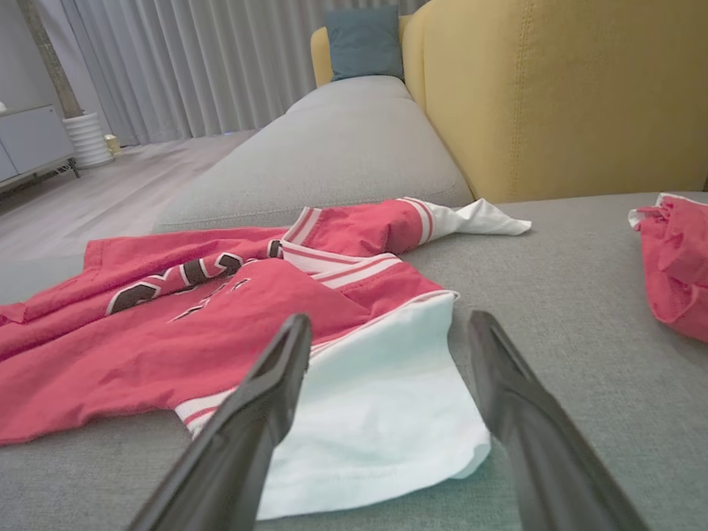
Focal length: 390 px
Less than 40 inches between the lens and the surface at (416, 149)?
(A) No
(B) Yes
B
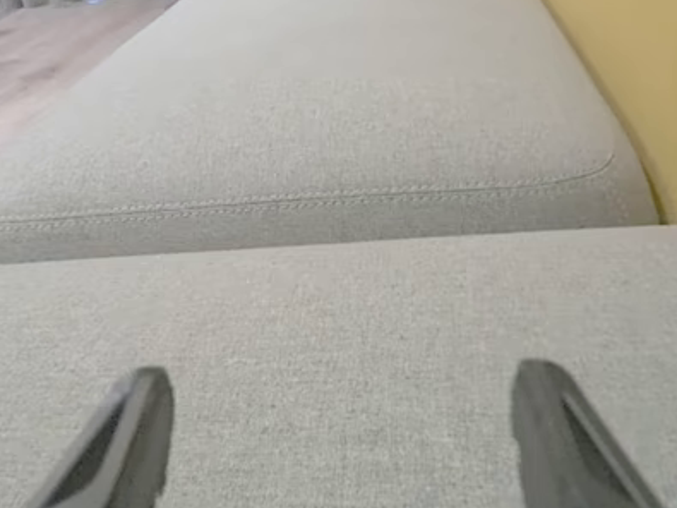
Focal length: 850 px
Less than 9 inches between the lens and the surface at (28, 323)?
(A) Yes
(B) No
B
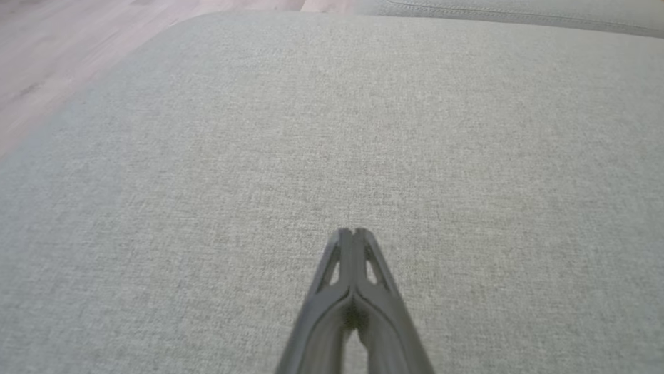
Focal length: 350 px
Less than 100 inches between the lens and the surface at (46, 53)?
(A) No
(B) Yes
B
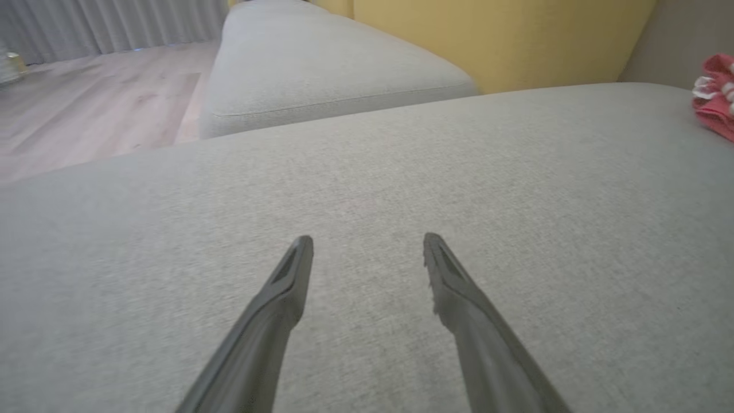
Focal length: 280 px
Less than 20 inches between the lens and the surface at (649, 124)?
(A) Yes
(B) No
A
